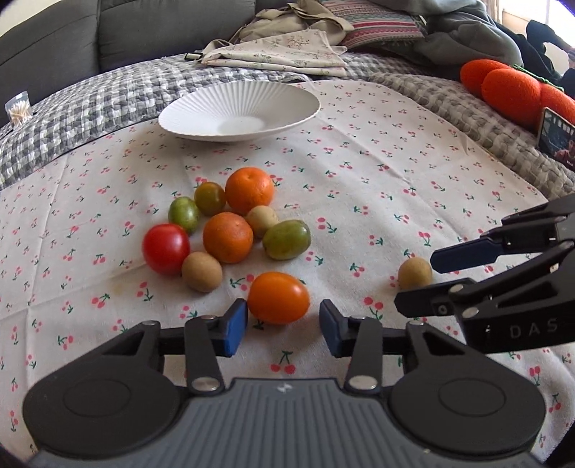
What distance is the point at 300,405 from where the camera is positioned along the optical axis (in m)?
0.05

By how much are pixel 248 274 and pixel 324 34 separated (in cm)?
66.3

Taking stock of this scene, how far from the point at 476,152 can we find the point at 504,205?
11.8 centimetres

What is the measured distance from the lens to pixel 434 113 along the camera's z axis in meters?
0.39

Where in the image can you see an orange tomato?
(278, 297)

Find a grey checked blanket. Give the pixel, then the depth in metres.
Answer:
(90, 104), 0.339 metres

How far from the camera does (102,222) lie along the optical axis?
0.23m

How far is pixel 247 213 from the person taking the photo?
0.22 m

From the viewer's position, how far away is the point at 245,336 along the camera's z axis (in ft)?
0.52

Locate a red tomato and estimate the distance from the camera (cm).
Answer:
(165, 248), 17.1 cm

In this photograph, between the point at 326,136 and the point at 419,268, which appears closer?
the point at 419,268

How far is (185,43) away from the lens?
0.66 metres

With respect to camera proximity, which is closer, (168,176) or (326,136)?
(168,176)

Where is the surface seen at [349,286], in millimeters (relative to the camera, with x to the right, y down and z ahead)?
(46, 31, 182)

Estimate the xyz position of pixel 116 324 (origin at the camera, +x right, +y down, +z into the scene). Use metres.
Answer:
(-0.119, 0.058, 0.157)

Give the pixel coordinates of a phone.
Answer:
(555, 140)

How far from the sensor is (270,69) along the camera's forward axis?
17.88 inches

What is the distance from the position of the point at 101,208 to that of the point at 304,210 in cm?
21.6

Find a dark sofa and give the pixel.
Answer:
[107,32]

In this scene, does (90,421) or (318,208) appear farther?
(318,208)

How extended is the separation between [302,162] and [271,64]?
12.33 inches

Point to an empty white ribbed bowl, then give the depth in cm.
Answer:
(239, 107), 36.5 cm

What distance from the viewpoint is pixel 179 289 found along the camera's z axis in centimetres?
17.8
